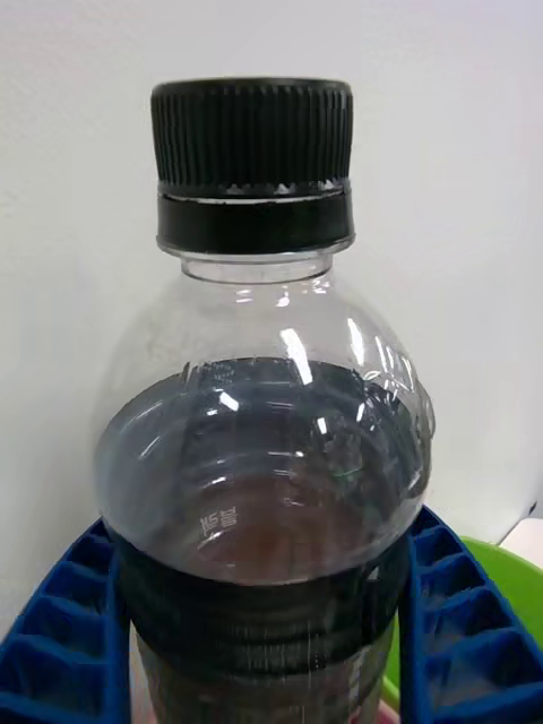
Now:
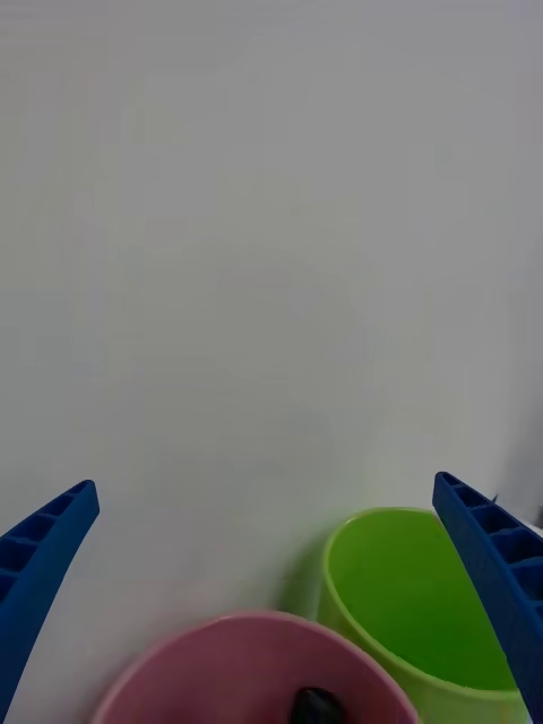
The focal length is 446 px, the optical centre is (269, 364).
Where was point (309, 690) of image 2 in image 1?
out of view
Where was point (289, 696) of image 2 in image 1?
out of view
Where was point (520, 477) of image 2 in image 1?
out of view
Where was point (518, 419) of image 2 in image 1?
out of view
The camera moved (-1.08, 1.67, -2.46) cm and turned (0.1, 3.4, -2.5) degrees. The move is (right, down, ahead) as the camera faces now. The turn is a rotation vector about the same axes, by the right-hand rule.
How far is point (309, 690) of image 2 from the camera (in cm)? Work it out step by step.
Match in image 1: out of view, so can't triangulate
Estimated depth ≈ 26.8 cm
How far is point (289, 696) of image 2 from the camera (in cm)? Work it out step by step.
Match in image 1: out of view, so can't triangulate
Estimated depth ≈ 27.7 cm
